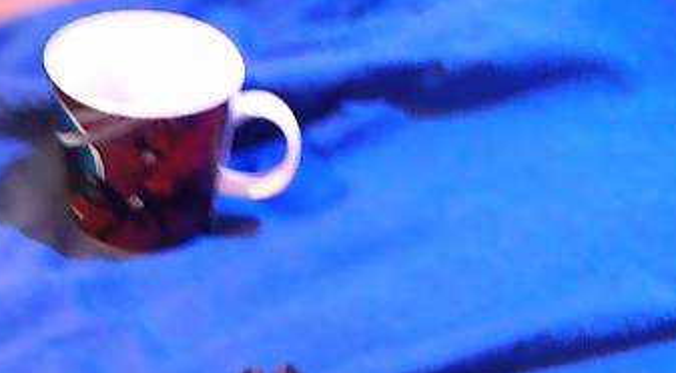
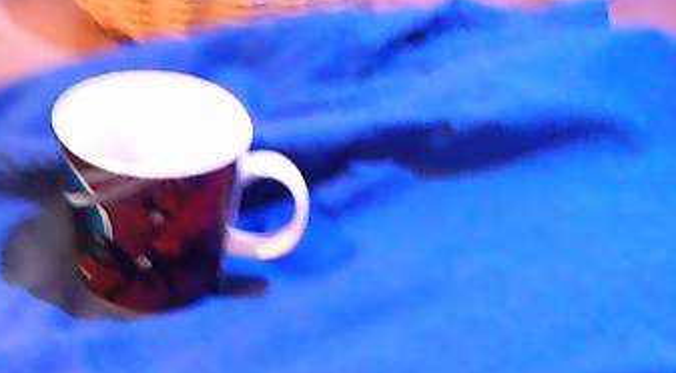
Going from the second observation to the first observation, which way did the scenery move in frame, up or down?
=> up
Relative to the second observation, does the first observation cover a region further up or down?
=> down
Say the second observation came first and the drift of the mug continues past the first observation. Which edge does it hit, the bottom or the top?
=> the top
